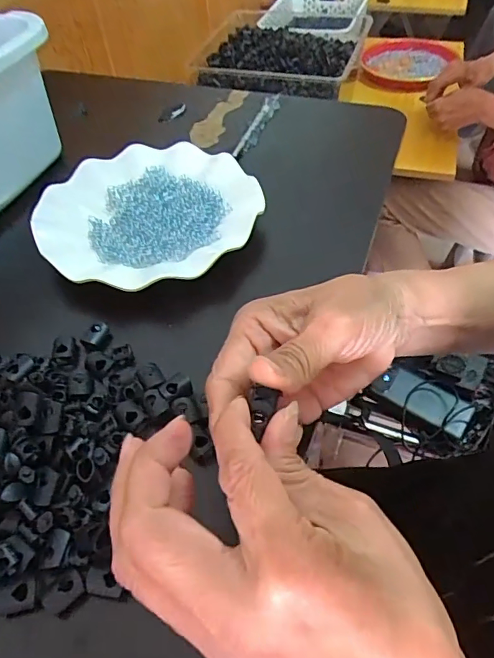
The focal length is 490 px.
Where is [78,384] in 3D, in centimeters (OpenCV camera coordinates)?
(-11.0, 3.6, 31.8)

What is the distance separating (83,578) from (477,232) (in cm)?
89.8

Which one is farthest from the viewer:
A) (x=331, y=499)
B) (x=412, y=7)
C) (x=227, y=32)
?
(x=412, y=7)

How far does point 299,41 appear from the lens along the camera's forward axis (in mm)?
959

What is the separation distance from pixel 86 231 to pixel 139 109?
0.968ft

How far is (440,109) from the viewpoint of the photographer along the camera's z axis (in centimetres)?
83.7

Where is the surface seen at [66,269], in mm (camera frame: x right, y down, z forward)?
(-136, -45, 366)

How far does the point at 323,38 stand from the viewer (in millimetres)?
956

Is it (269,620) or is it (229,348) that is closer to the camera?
(269,620)

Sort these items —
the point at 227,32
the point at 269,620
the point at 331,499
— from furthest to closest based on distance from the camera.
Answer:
the point at 227,32
the point at 331,499
the point at 269,620

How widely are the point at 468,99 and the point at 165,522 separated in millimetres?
918

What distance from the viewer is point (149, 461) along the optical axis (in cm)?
18.0

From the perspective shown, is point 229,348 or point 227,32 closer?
point 229,348

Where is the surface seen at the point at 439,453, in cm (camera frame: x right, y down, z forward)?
(28.6, 18.4, 72.2)

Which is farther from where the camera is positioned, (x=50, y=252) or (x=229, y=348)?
(x=50, y=252)

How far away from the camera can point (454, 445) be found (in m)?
0.72

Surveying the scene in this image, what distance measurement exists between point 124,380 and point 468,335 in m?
0.22

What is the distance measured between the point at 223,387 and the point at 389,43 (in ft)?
3.87

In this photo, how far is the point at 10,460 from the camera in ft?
0.89

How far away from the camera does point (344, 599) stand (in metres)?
0.14

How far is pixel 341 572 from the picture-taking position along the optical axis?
0.481ft

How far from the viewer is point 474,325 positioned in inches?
12.07

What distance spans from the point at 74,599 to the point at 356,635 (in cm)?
15.7
